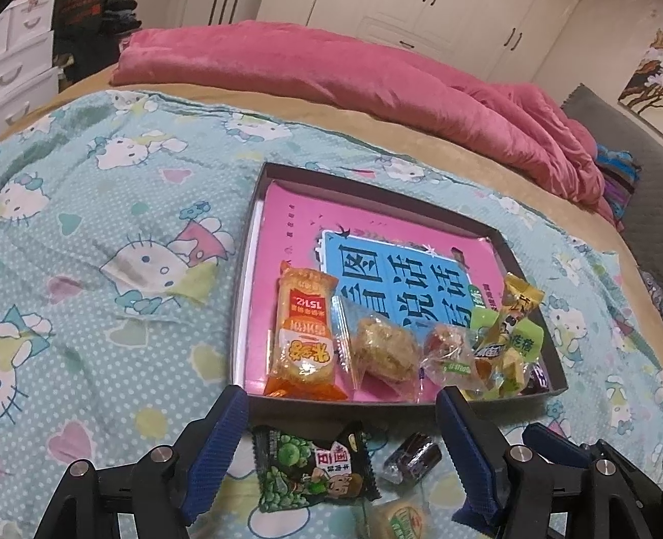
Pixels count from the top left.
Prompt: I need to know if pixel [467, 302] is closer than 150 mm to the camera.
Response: No

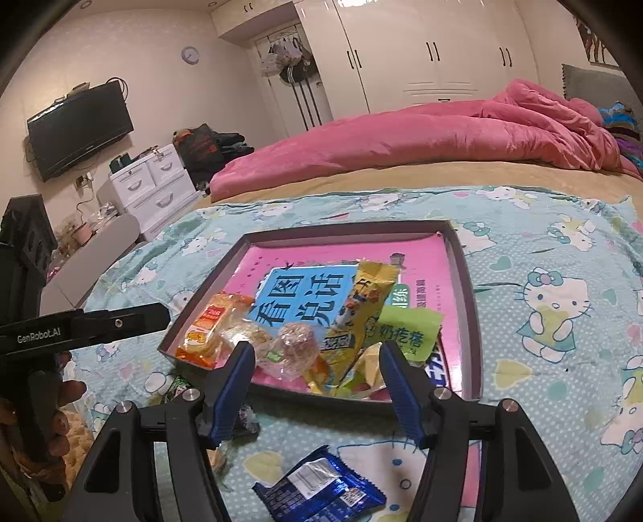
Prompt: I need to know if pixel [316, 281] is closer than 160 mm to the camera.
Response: No

